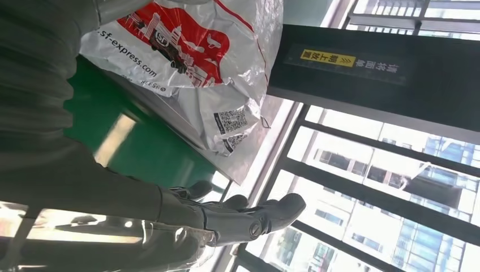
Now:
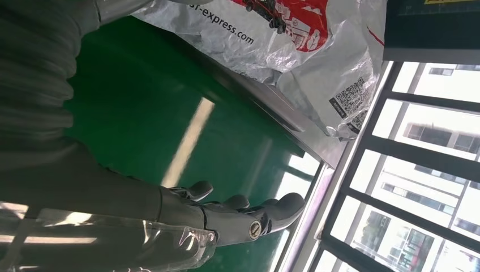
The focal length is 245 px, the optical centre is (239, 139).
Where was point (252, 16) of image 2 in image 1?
[156, 54]
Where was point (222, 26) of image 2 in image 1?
[129, 57]
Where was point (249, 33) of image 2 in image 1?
[153, 67]
